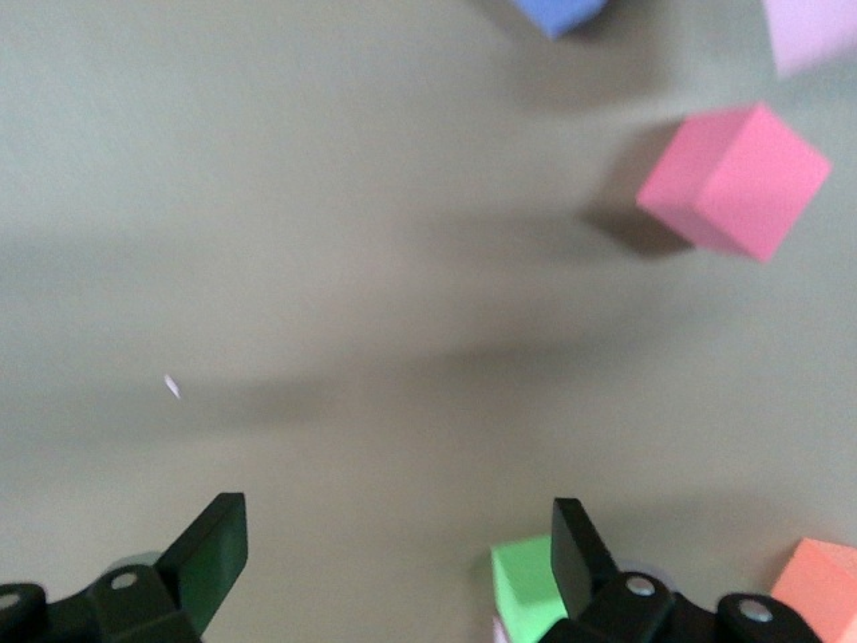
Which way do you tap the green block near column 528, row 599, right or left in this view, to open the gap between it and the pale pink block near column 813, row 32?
left

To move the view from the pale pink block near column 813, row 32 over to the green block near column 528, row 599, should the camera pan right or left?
left

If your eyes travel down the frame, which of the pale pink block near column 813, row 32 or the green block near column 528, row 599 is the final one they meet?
the green block

